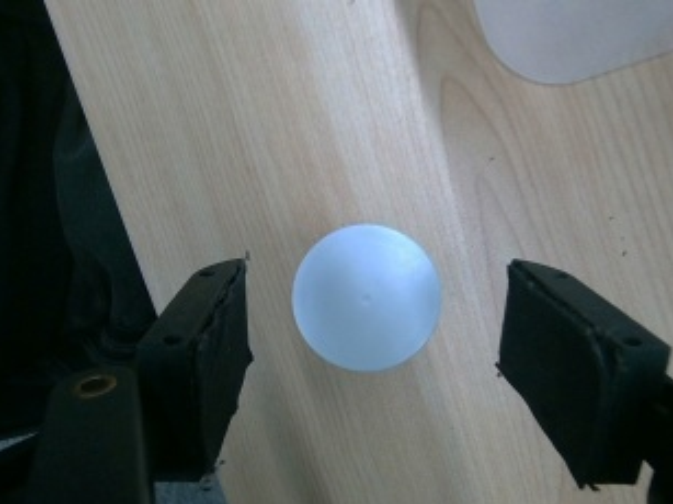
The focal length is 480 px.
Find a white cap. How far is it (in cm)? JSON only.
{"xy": [364, 281], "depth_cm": 12.9}
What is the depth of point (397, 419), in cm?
18.4
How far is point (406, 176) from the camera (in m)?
0.18
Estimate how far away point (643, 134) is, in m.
0.18
